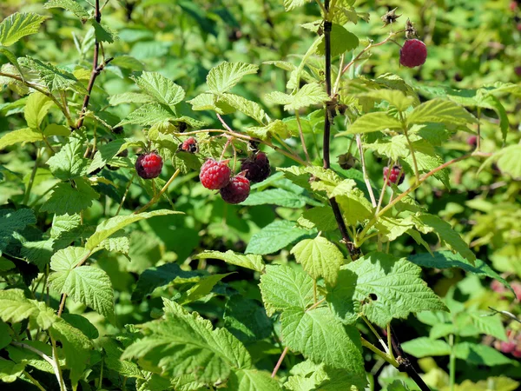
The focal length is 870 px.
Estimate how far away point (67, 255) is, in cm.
46.9
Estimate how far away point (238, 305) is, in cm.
56.2
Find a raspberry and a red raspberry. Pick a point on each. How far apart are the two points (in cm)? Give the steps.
Raspberry: pixel (214, 174), depth ~ 46.0 cm
Red raspberry: pixel (256, 168), depth ~ 47.7 cm
Difference across the image ~ 2.2 cm
Depth difference = 47.7 - 46.0 = 1.7 cm
Total distance = sqrt(difference across the image**2 + depth difference**2) = sqrt(2.2**2 + 1.7**2) = 2.8 cm
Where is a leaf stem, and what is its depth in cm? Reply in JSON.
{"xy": [365, 169], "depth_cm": 49.6}
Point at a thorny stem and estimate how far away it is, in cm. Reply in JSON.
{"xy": [248, 139], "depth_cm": 45.9}
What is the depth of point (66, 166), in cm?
50.7
